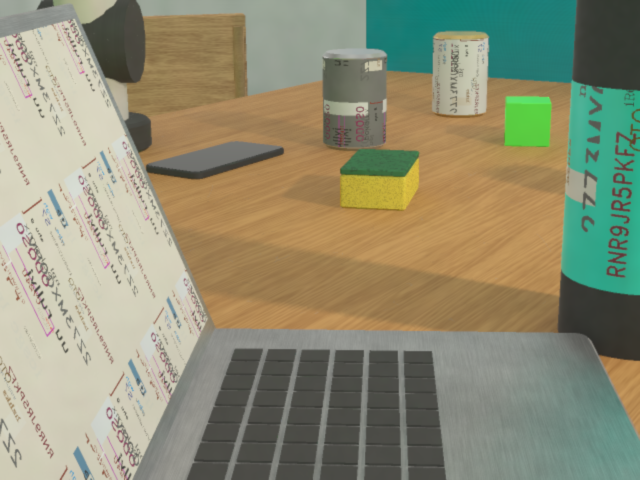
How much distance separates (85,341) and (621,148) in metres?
0.310

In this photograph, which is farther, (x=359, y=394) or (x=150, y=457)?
(x=359, y=394)

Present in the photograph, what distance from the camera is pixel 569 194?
60.6 centimetres

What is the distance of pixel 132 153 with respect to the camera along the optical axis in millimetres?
579

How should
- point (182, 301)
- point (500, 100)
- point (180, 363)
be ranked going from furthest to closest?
point (500, 100) > point (182, 301) > point (180, 363)

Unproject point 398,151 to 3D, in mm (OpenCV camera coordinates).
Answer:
(76, -85, 994)

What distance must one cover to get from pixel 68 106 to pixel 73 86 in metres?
0.021

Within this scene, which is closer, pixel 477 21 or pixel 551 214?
pixel 551 214

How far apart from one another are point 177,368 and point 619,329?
25.3 cm

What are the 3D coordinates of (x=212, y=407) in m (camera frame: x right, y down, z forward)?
(-0.053, 0.083, 0.512)

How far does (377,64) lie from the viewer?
116.4 cm

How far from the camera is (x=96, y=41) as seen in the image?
113.4cm

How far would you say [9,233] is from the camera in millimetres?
397

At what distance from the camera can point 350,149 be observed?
3.885ft

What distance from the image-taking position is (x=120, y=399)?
0.444 m

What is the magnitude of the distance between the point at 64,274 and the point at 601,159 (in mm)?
305

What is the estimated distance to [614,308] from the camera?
59.0 cm

